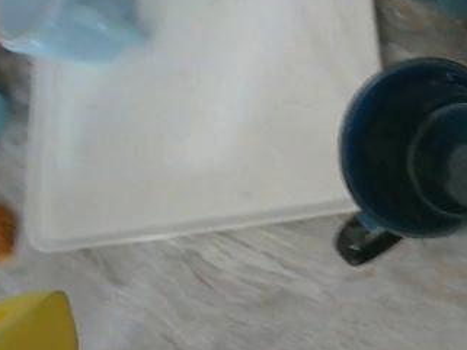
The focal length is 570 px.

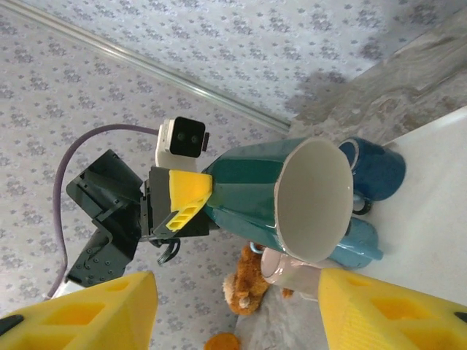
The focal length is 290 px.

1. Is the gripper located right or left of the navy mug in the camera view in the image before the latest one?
Left
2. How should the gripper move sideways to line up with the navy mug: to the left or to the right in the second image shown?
Right
